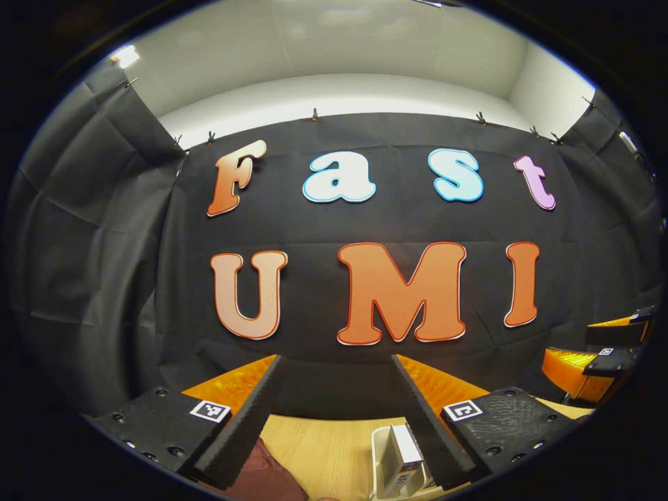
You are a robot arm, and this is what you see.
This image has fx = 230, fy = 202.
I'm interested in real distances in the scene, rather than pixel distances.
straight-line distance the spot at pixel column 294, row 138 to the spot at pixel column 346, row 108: 33.9 centimeters.
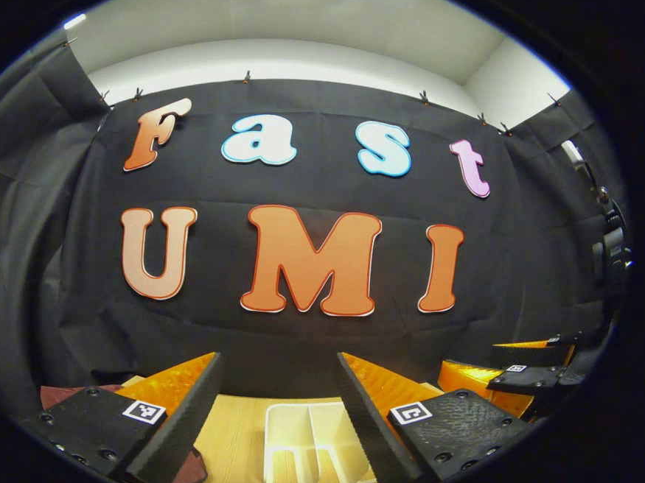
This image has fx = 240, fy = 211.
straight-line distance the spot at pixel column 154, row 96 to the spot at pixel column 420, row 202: 115.4 centimeters.
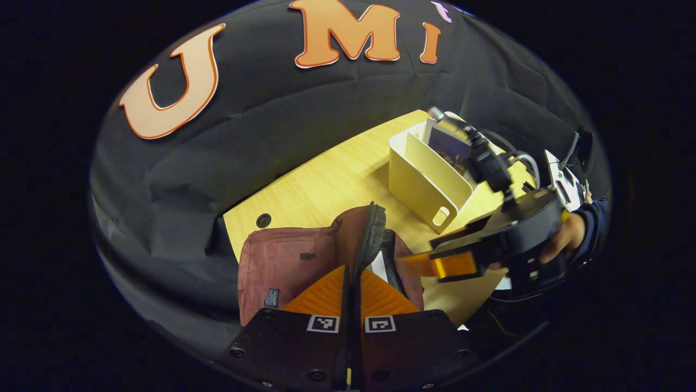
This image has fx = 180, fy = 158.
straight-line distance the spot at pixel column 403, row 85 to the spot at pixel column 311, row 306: 80.5 centimeters.
